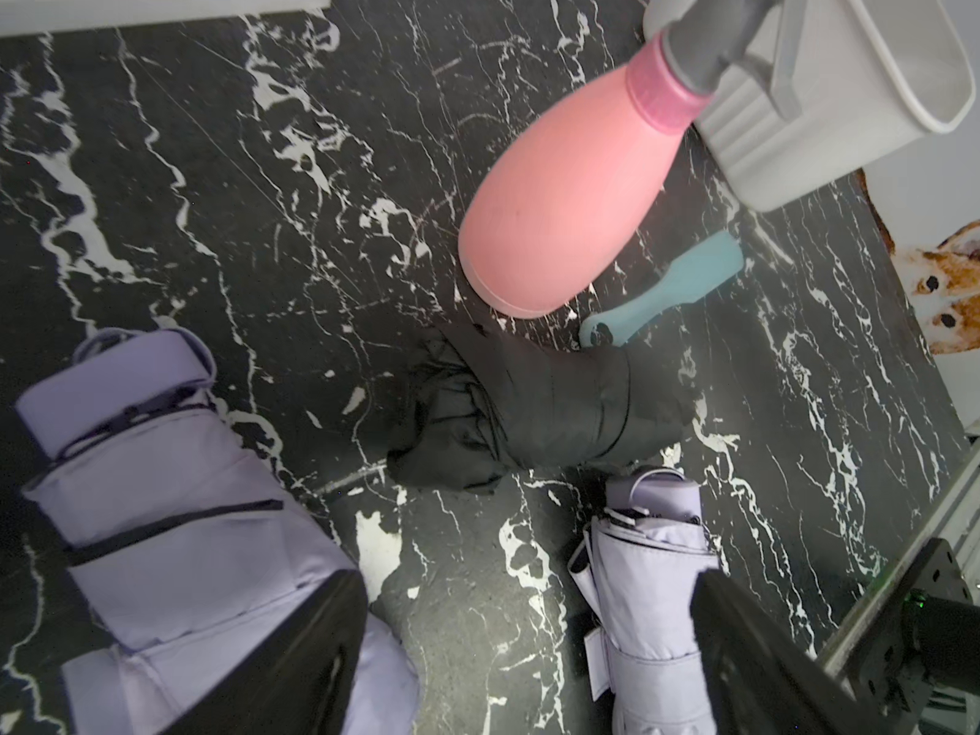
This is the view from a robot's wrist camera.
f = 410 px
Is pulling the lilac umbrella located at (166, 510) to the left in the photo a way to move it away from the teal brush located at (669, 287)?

yes

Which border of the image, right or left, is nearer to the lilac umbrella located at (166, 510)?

left

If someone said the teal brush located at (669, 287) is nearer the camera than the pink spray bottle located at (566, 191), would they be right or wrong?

wrong

